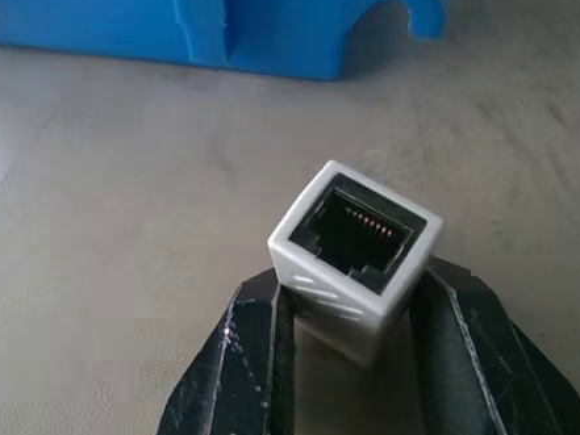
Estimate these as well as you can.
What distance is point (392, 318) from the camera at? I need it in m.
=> About 0.085 m from the camera.
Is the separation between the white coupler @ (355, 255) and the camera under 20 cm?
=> Yes.
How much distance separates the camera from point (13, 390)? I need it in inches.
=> Point (13, 390) sits about 3.8 in away.
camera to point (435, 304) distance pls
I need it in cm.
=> About 8.7 cm from the camera.
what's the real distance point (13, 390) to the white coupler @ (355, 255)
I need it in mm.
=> They're about 69 mm apart.
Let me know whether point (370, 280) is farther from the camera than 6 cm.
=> Yes.
